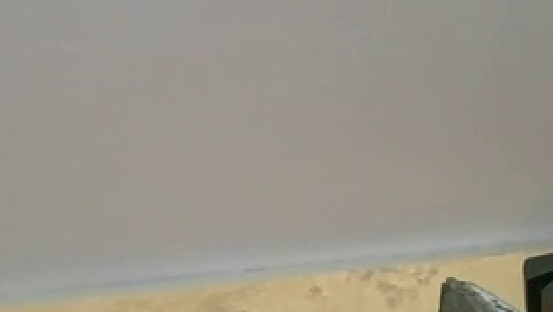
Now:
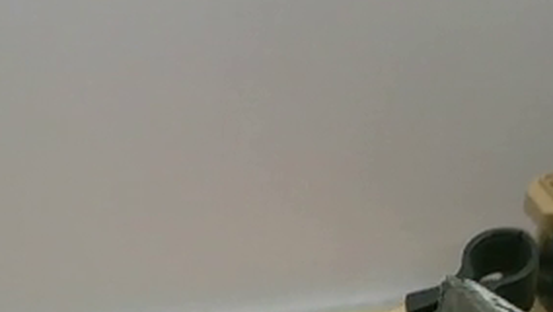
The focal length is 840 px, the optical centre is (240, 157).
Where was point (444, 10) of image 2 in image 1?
out of view
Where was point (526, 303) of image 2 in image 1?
out of view
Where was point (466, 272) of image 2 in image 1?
out of view
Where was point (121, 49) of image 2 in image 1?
out of view
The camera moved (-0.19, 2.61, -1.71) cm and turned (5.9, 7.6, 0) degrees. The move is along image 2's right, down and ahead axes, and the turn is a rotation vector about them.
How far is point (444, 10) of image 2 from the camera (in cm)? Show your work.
Match in image 1: out of view, so can't triangulate
Depth ≈ 75.7 cm
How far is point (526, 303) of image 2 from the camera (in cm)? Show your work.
Match in image 1: out of view, so can't triangulate
Depth ≈ 51.1 cm
